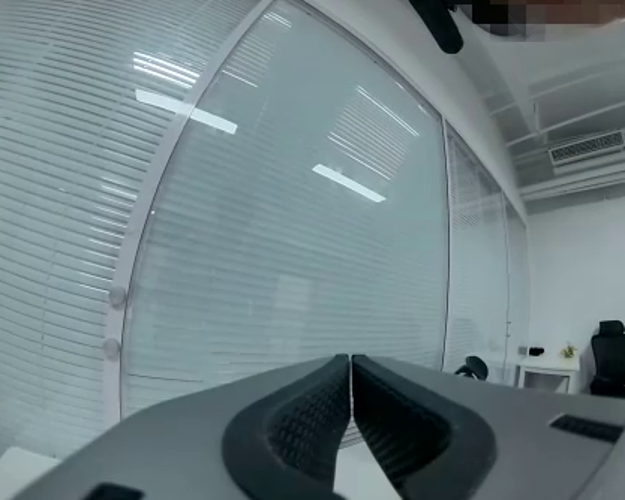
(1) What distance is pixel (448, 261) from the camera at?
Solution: Around 89.8 centimeters
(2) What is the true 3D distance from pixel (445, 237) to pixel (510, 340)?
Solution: Around 129.1 centimeters
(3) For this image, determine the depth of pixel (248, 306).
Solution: Around 48.9 centimeters
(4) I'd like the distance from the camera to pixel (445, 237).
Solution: Around 91.0 centimeters
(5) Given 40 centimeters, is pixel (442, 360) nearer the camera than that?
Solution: Nope
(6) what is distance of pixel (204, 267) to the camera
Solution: Around 45.2 centimeters
